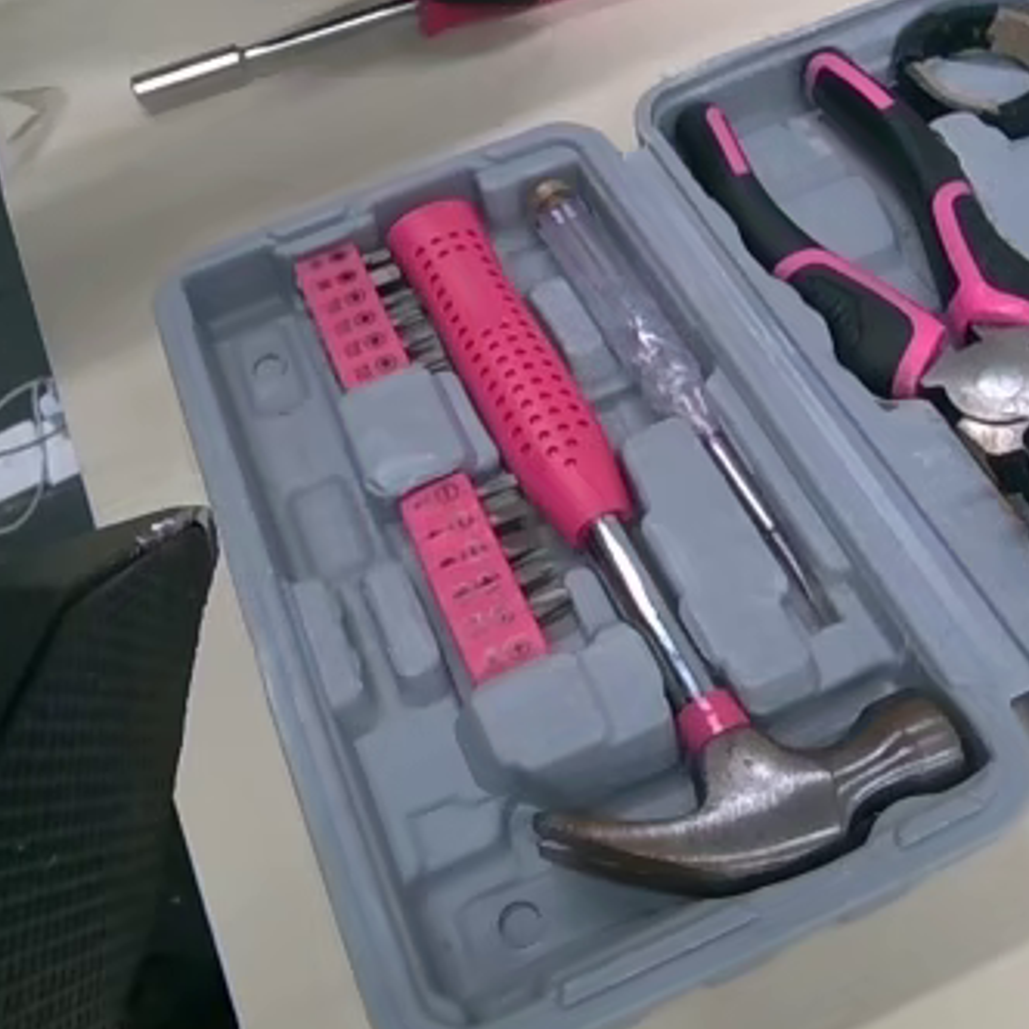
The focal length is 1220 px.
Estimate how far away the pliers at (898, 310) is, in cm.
27.4
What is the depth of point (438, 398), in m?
0.270
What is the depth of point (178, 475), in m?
0.292
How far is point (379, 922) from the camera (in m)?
0.207
